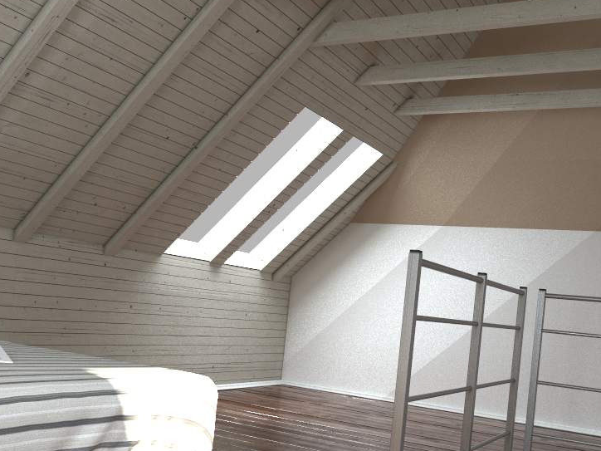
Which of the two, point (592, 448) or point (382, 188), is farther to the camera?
point (382, 188)

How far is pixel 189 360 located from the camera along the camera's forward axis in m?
4.63

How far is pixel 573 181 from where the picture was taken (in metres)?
4.67

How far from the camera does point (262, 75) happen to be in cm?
360

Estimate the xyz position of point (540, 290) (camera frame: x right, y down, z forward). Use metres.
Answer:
(1.16, 0.31, 3.53)

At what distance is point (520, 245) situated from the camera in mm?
4967

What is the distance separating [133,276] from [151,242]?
222 mm

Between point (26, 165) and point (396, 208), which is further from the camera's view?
point (396, 208)

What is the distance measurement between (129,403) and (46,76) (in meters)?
1.88

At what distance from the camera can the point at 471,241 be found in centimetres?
512

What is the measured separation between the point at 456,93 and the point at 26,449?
13.3 feet

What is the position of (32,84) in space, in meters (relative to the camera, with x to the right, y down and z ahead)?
(-1.03, -0.54, 2.84)

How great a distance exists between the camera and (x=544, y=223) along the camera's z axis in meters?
4.89

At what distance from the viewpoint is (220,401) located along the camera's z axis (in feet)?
14.3

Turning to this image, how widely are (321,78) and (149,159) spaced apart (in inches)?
39.6

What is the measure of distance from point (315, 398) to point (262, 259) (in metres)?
1.08

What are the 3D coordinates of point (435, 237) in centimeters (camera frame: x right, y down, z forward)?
(96, 9, 526)

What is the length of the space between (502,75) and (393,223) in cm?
184

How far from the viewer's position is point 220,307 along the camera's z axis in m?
4.91

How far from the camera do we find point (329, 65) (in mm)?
3868

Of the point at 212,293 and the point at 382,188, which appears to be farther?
the point at 382,188

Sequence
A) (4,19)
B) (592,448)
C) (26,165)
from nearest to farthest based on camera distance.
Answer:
(4,19) → (26,165) → (592,448)

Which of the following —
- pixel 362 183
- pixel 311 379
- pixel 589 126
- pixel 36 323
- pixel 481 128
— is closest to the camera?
pixel 36 323
